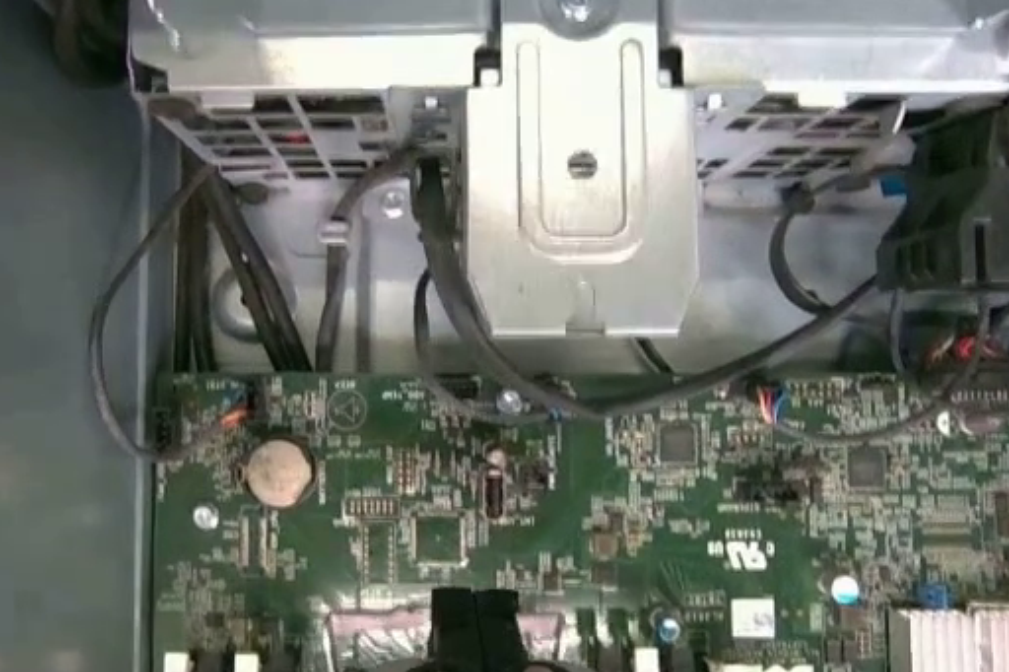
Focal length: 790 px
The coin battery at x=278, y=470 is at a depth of 24 cm.
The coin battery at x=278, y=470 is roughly 2 cm across.
